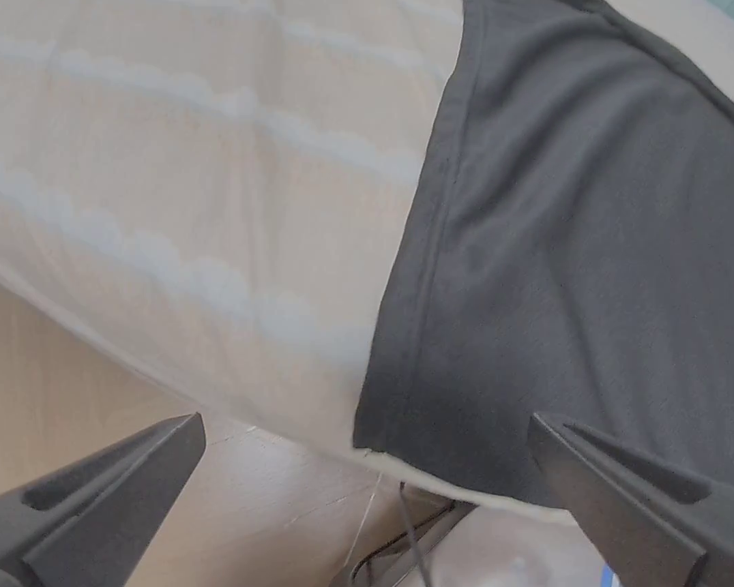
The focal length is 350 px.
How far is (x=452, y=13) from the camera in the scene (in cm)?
19.6

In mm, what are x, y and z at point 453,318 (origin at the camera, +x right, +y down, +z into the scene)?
(31, 9, 125)

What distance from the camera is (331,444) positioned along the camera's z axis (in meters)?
0.136

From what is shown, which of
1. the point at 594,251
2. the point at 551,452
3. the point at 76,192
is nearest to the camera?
the point at 551,452

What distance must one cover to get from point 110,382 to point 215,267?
478 mm

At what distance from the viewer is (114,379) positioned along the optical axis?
44.9cm

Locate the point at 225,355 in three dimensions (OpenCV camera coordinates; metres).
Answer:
(-0.051, 0.023, 0.123)

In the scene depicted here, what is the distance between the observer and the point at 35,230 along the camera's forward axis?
11.5cm

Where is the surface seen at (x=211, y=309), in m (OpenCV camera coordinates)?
(-0.055, 0.007, 0.120)

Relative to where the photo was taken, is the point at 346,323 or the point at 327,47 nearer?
the point at 346,323

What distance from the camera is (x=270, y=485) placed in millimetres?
460

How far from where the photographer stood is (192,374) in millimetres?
132

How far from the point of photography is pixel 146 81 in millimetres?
136

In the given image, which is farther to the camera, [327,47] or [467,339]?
[327,47]

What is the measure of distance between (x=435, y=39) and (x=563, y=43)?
4.57 inches

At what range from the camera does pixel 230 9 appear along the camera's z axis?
0.523 feet

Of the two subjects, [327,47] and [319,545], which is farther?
[319,545]

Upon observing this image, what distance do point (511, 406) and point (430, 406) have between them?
0.030m

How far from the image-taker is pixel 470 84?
0.549 ft

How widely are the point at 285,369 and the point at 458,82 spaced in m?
0.166

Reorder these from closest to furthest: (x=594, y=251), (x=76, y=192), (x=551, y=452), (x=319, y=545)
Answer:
1. (x=551, y=452)
2. (x=76, y=192)
3. (x=594, y=251)
4. (x=319, y=545)

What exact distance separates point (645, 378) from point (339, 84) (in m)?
0.195

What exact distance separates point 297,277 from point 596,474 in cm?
10.4
